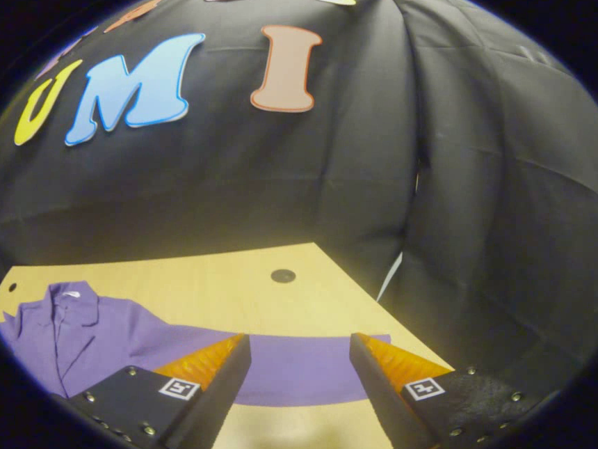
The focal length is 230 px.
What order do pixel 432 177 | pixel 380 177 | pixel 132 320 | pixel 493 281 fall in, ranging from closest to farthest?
pixel 132 320 → pixel 493 281 → pixel 432 177 → pixel 380 177

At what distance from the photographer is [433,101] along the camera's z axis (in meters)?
0.40

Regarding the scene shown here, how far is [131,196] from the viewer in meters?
0.40

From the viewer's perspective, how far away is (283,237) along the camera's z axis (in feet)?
1.98

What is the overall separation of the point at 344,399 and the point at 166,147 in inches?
23.11

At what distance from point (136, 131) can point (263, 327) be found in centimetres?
50.9

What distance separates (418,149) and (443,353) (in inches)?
24.69

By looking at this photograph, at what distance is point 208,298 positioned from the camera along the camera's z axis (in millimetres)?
368

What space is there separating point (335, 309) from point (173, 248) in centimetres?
41.4

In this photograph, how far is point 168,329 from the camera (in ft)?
0.88

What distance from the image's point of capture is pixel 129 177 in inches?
15.09

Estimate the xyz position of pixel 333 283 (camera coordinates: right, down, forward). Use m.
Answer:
(0.070, 0.136, 0.435)

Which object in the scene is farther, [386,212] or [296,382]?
[386,212]

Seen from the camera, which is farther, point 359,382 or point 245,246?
point 245,246

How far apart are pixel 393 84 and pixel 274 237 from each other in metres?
0.58

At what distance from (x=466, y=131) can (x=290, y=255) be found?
1.808 feet

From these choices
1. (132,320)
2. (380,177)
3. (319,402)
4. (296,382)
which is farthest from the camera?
(380,177)

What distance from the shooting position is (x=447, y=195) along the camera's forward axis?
0.43 m

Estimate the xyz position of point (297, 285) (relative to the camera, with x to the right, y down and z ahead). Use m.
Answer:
(-0.004, 0.136, 0.429)

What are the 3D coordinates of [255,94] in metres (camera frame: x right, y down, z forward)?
(-0.098, -0.328, 0.410)

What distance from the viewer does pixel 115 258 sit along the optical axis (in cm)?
43.3

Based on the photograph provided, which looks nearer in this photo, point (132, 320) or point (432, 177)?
point (132, 320)

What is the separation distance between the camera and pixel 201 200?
0.48m
